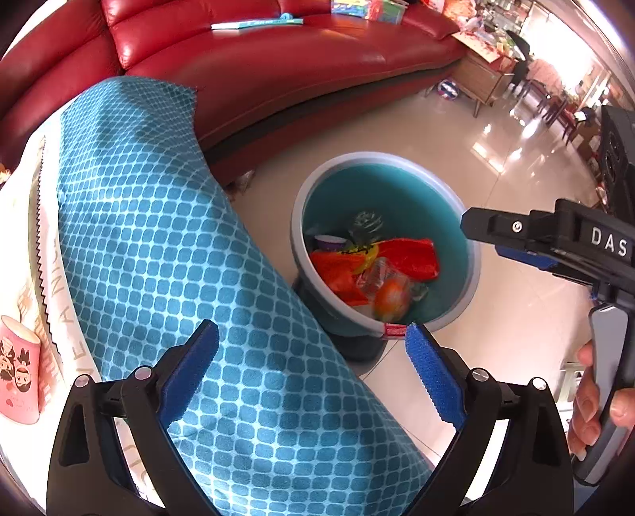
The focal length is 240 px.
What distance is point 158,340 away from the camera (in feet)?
0.425

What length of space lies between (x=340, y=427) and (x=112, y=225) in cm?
22.2

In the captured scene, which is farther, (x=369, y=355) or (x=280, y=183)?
(x=280, y=183)

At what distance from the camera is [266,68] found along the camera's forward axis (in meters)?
0.433

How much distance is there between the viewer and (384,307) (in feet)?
1.077

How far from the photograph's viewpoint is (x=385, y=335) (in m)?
0.208

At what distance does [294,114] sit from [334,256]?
449 millimetres

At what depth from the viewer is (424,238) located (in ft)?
1.153

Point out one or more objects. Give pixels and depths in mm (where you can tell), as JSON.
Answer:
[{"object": "pink cup", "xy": [18, 369]}, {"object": "teal patterned tablecloth", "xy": [159, 238], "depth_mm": 151}, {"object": "red leather sofa", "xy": [278, 68], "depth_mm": 444}, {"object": "round teal trash bin", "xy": [457, 199], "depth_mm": 281}]

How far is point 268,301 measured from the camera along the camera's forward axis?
0.145 meters

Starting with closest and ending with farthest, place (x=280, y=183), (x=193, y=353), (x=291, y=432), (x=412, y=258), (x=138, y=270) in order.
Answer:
(x=193, y=353), (x=291, y=432), (x=138, y=270), (x=412, y=258), (x=280, y=183)

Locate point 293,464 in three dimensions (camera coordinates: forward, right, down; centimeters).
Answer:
(10.5, -0.9, 12.1)

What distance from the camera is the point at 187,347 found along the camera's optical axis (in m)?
0.081

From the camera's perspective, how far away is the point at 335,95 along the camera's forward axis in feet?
2.025

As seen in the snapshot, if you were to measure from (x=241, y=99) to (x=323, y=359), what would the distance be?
0.506 meters

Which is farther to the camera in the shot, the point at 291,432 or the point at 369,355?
the point at 369,355

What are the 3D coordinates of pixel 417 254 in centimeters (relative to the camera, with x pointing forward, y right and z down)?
(33.5, 15.7, -0.5)

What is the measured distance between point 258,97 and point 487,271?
3.063 ft
